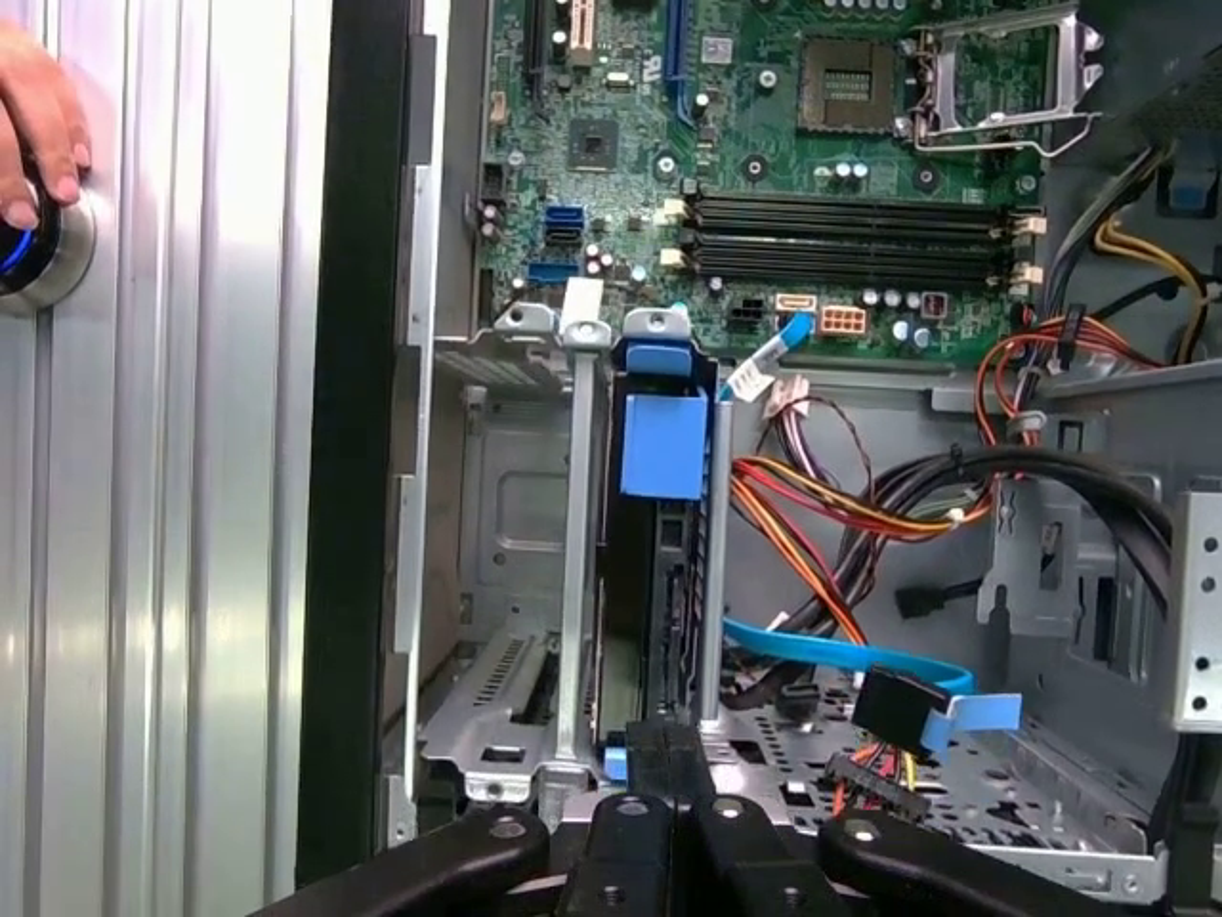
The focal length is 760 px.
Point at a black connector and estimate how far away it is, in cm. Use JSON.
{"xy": [892, 707], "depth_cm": 14.9}
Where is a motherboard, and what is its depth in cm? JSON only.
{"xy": [711, 157], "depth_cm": 32.9}
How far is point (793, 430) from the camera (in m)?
0.32
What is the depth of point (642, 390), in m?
0.20
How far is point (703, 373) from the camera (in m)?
0.20
